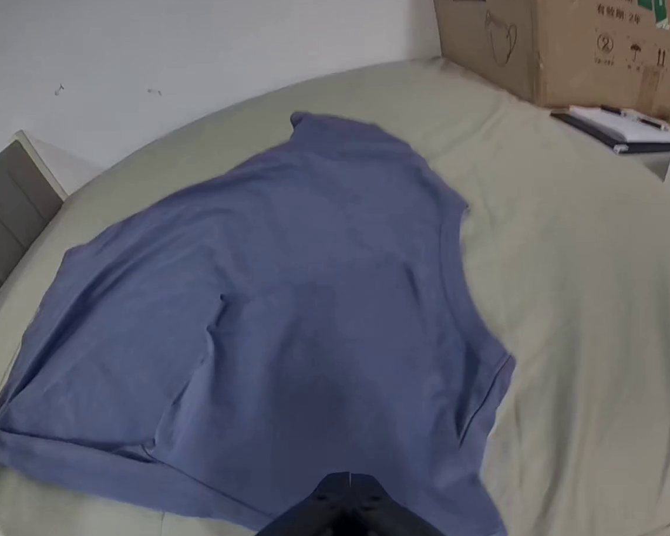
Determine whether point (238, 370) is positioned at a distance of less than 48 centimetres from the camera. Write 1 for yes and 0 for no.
1
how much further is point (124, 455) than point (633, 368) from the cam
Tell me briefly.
Point (124, 455) sits 4.9 centimetres further back.
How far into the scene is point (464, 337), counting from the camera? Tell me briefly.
It's 21.1 centimetres away.
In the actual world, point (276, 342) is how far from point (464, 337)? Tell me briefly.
My estimate is 13.8 centimetres.
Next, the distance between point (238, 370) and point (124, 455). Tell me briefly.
Estimated: 12.6 centimetres.
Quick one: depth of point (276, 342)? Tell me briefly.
About 24.6 centimetres from the camera.
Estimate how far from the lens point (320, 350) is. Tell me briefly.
That's 23.2 centimetres.
